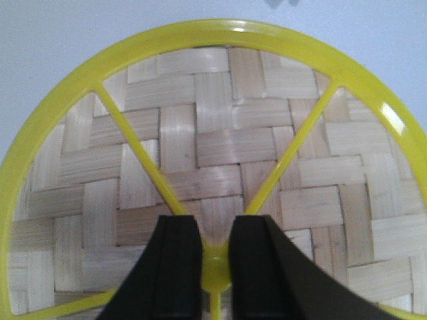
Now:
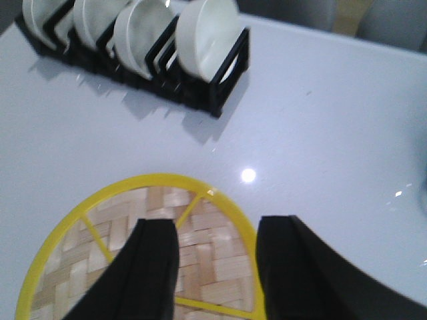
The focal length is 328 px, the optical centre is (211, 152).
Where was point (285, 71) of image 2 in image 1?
out of view
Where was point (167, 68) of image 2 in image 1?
out of view
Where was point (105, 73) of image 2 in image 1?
out of view
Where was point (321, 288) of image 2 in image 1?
on the gripper
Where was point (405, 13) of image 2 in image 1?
out of view
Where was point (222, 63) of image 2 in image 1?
out of view
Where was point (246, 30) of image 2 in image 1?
out of view
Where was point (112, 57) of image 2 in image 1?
out of view
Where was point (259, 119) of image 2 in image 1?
out of view
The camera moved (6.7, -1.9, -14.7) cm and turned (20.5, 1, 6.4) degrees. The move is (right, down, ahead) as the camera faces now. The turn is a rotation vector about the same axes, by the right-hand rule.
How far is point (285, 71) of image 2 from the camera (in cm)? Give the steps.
In image 1: out of view, so can't triangulate
Depth by eye ~ 56.5 cm
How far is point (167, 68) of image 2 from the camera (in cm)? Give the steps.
In image 1: out of view, so can't triangulate
Depth by eye ~ 52.2 cm
